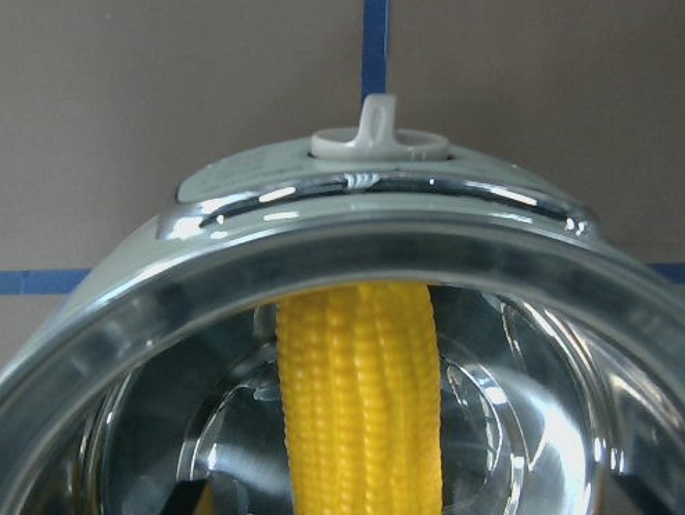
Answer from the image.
The surface at (x=553, y=20) is at a depth of 0.259 meters.
Taking depth into account, the surface at (x=246, y=85) and the surface at (x=553, y=20) are 0.127 meters apart.
The extra depth of the surface at (x=377, y=86) over the surface at (x=377, y=214) is 0.120 meters.
The surface at (x=29, y=178) and the surface at (x=377, y=86) sit about 0.143 meters from each other.
